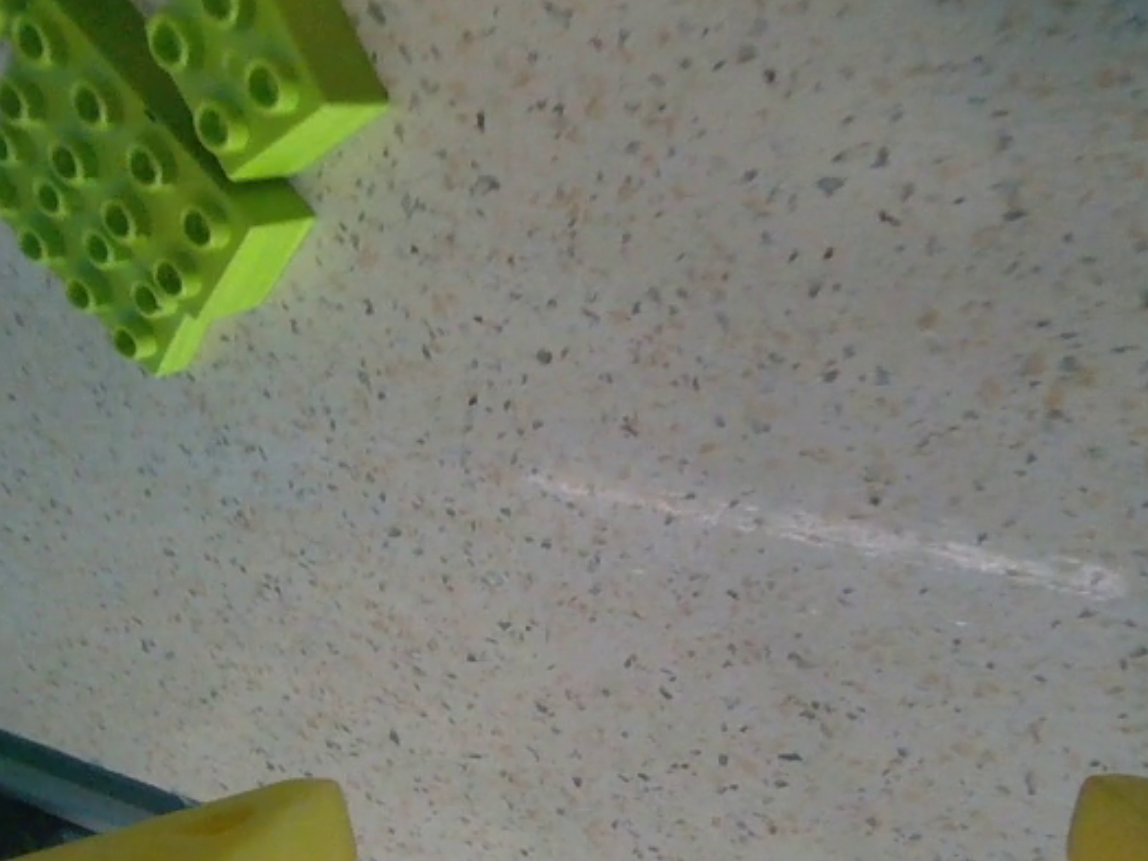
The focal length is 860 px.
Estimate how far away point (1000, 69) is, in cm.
13.6
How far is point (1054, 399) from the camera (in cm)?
15.4
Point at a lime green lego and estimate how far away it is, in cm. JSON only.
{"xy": [266, 60], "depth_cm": 15.5}
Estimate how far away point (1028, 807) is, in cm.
19.0
